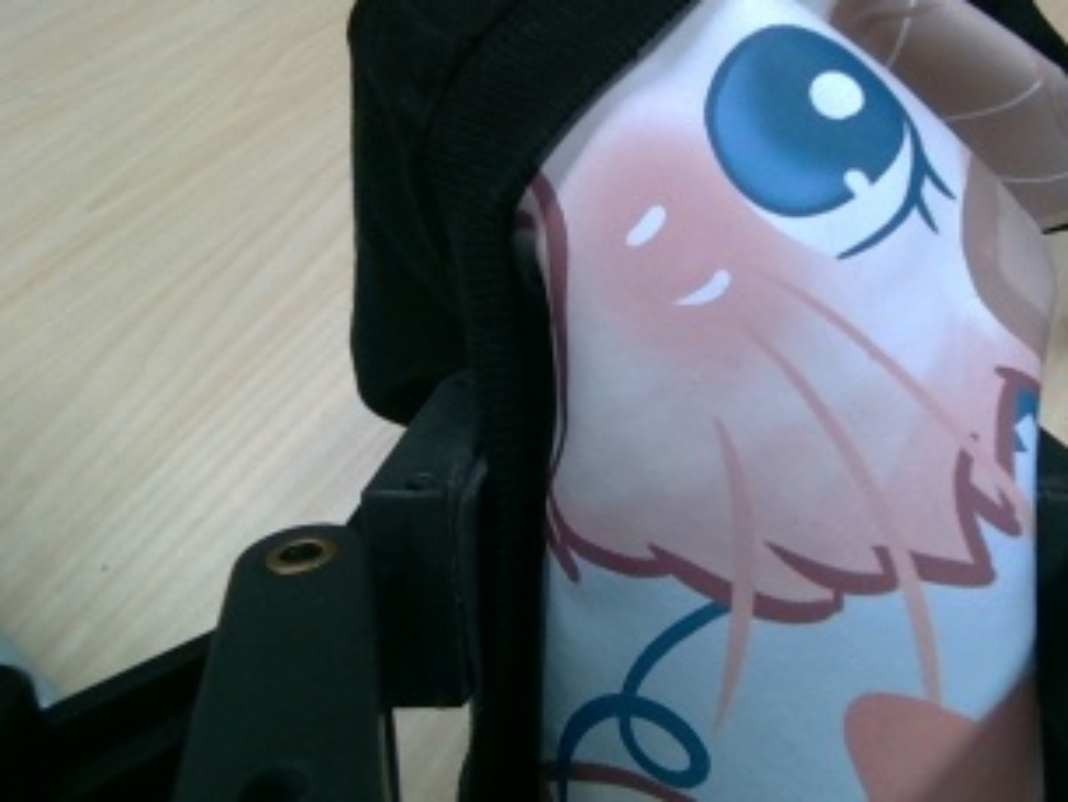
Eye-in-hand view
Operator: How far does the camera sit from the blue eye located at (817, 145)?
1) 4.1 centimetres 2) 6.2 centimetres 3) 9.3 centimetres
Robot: 2)
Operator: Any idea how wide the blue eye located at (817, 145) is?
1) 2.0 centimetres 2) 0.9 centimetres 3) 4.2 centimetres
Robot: 1)
